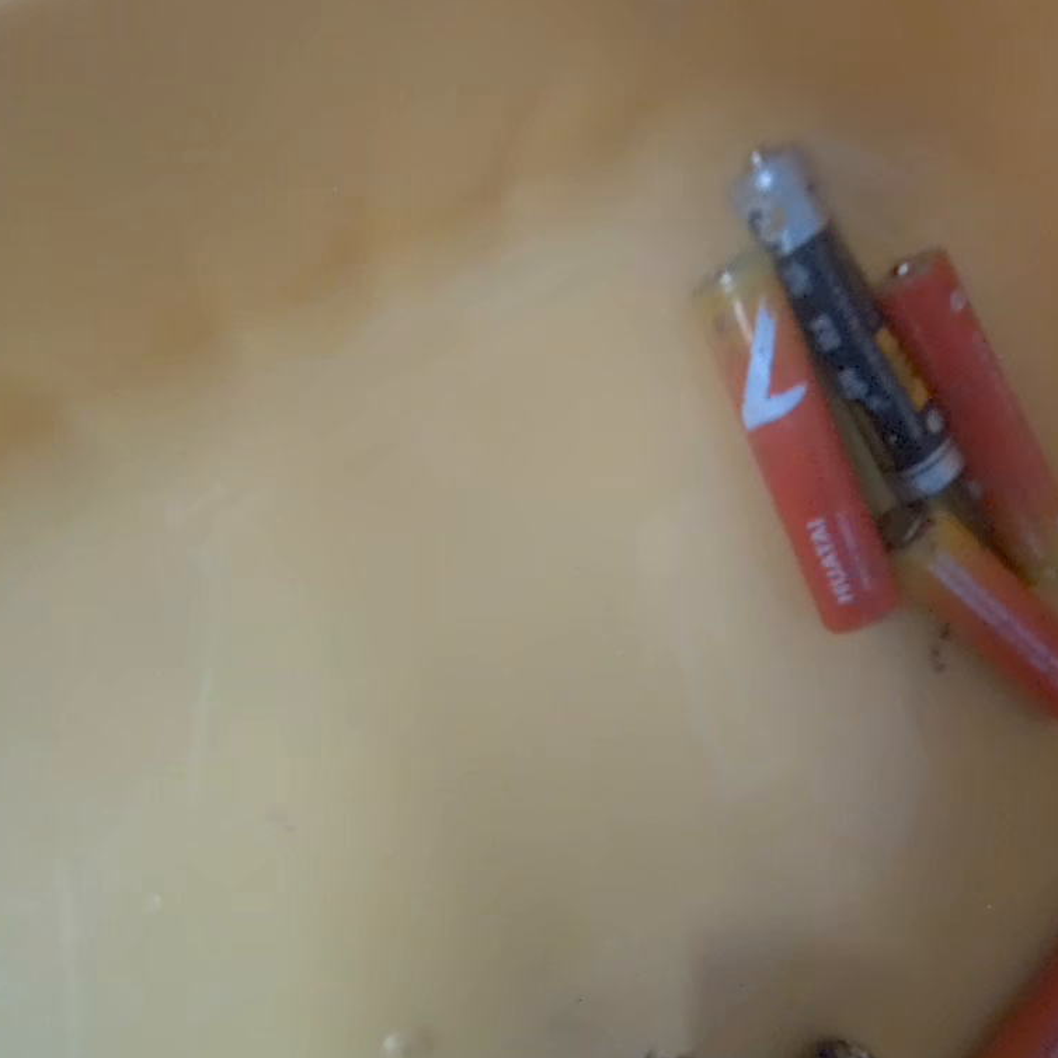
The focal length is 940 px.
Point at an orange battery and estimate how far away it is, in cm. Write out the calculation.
Location: (787, 421)
Edges: (728, 267), (867, 624)
Size in pixels = sqrt((867 - 728)^2 + (624 - 267)^2) = 383 px
Actual size: about 4.2 cm
Distance from the camera = focal length * actual size / size in pixels = 940 * 4.2 / 383 = 10.3 cm
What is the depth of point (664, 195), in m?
0.104
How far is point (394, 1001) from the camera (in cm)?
10.5
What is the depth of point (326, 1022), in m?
0.103
